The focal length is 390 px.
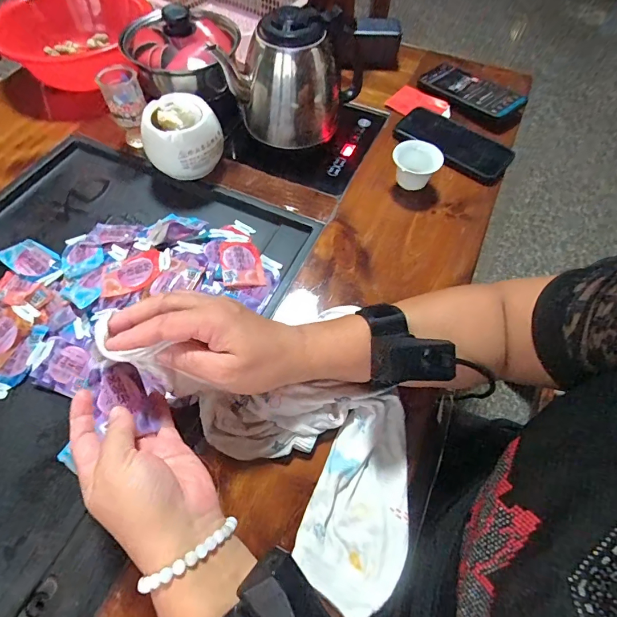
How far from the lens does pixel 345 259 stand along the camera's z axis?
464mm

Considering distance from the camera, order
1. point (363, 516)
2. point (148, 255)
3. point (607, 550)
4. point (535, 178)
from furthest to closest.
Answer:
point (535, 178), point (148, 255), point (363, 516), point (607, 550)

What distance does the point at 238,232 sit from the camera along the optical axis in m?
0.497

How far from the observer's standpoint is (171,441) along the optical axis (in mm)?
319

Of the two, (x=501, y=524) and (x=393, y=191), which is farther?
(x=393, y=191)

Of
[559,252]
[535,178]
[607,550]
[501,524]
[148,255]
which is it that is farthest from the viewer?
[535,178]

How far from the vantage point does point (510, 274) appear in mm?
1426

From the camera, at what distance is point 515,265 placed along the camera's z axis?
1.457 metres

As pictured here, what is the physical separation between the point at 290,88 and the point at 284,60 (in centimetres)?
3.8

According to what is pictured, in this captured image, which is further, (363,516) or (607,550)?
(363,516)

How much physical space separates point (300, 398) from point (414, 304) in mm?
139

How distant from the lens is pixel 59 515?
1.110 ft

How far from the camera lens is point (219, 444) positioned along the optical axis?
13.60 inches

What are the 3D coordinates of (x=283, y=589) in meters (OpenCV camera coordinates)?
(-0.014, 0.154, 0.214)

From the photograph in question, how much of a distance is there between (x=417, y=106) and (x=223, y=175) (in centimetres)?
33.9

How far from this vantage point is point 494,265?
1.436m

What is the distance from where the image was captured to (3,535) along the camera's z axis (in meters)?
0.326

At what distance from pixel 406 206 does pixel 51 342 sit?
1.452 ft

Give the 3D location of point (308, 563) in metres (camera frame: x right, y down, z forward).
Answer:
(0.000, 0.197, 0.302)

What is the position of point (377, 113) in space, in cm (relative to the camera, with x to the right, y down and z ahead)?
(11.2, -31.5, 63.3)

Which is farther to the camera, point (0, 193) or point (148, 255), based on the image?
point (0, 193)

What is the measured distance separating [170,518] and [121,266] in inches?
11.28

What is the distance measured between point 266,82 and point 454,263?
0.336 meters
